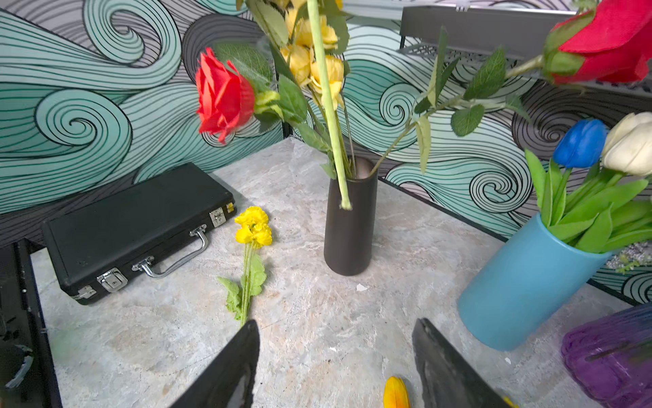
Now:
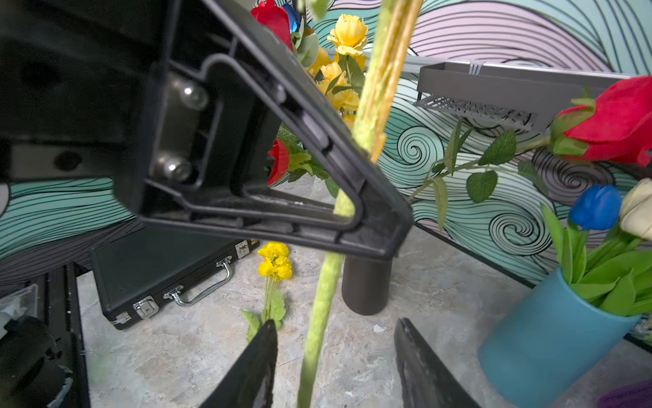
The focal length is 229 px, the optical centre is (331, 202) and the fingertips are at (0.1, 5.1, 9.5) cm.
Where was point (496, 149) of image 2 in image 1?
[483, 75]
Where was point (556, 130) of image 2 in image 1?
[549, 45]
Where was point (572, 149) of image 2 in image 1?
[567, 63]
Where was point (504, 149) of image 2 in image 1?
[492, 76]
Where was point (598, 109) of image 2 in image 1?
[598, 13]
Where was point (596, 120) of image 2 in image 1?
[595, 26]
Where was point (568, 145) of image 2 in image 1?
[563, 59]
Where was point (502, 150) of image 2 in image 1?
[490, 77]
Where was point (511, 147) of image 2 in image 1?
[499, 73]
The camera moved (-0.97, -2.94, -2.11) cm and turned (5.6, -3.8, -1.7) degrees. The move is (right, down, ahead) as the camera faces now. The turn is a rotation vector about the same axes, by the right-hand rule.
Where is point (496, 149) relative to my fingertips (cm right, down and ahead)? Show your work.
Same point in image 1: (483, 75)
Lens distortion: small, but non-square pixels can throw off triangulation
Estimated depth ≈ 21.0 cm
Right of the camera ≈ 15.1 cm
Down from the camera ≈ -4.5 cm
From the fingertips = (right, down, depth) - fingertips = (15.1, -4.5, 21.0) - (0.1, 5.1, 9.5) = (15.0, -9.6, 11.5) cm
Between the fingers? no
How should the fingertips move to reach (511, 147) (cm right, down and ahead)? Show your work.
Same point in image 1: (499, 73)
Lens distortion: small, but non-square pixels can throw off triangulation
Estimated depth ≈ 20.8 cm
Right of the camera ≈ 16.3 cm
Down from the camera ≈ -4.6 cm
From the fingertips = (right, down, depth) - fingertips = (16.3, -4.6, 20.8) - (0.1, 5.1, 9.5) = (16.2, -9.7, 11.3) cm
Between the fingers? no
